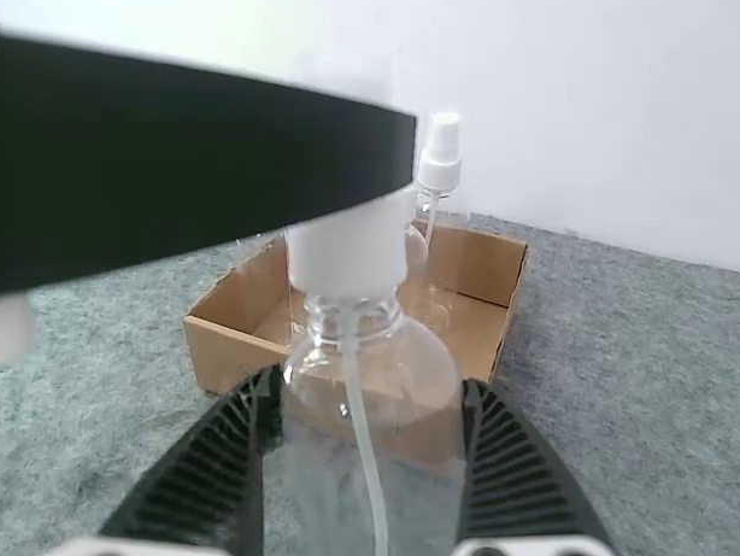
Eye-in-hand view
how far apart the surface at 570,107 and the surface at 735,164
Roughly is fine.
5 inches
whats closer to the camera the surface at 735,164 or the surface at 21,461
The surface at 21,461
Compute the norm of the vector from the surface at 398,271 to the surface at 21,461. Roughly is fine.
10 inches
